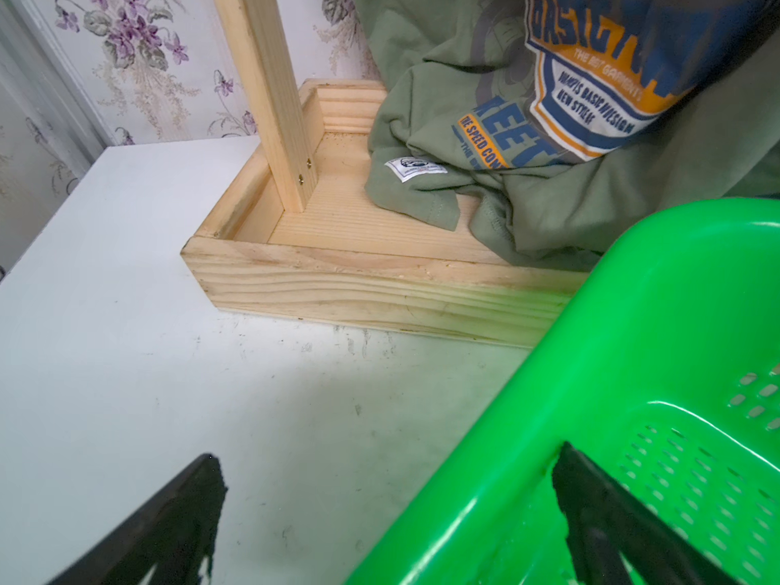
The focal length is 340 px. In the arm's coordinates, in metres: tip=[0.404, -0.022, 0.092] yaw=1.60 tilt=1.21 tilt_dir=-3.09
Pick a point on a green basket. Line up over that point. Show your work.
Green basket: at (703, 371)
Where the gripper would land: (403, 524)
Offset right in the image ≈ 0.137 m
Offset up in the image ≈ 0.046 m
Image right, in the arm's axes = (cos(yaw), sin(yaw)) = (cos(1.60), sin(1.60)) = (-0.029, 1.000)
Image up, in the arm's axes = (-sin(yaw), cos(yaw)) = (-1.000, -0.029)
Move = offset right * image right + offset up * image up = 0.137 * (-0.029, 1.000) + 0.046 * (-1.000, -0.029) = (-0.050, 0.136) m
Target = tip + move = (0.404, -0.022) + (-0.050, 0.136) = (0.354, 0.114) m
Length of the move = sqrt((-0.050)^2 + 0.136^2) = 0.145 m
Lined up already (within 0.02 m)? 0.145 >= 0.02, so no
